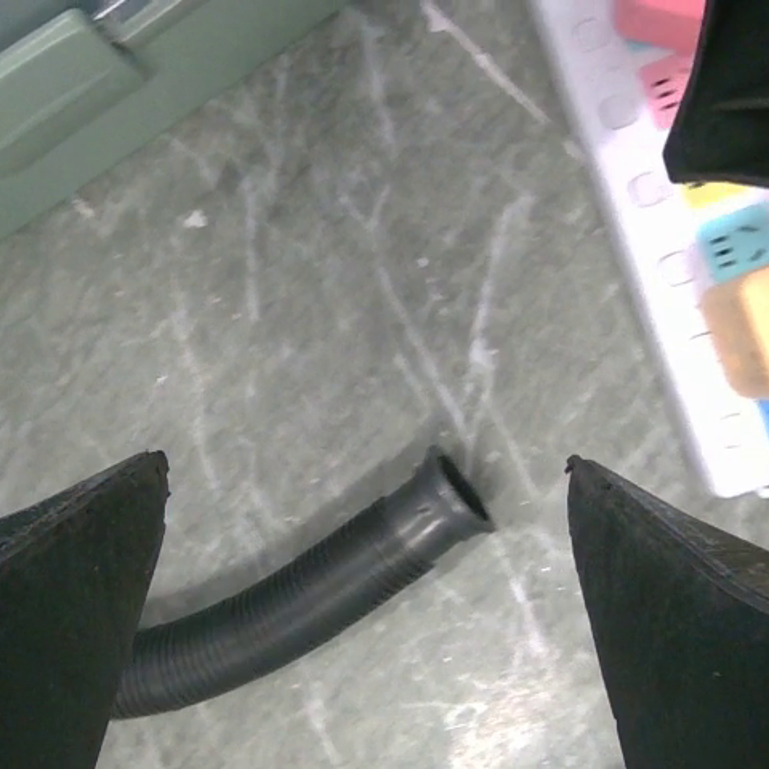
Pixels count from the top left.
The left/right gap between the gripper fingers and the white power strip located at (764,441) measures 186 millimeters to the right.
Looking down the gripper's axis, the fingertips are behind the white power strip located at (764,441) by 112 millimeters.
